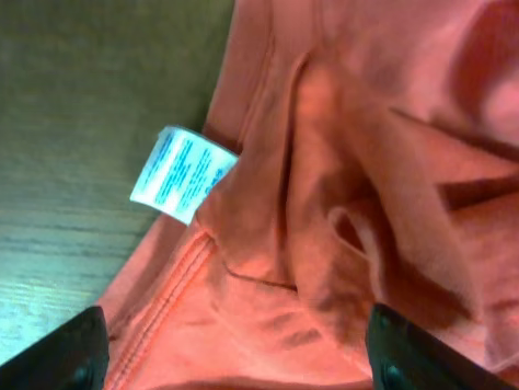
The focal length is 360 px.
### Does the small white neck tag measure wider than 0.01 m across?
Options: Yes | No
Yes

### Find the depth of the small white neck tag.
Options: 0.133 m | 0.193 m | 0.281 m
0.133 m

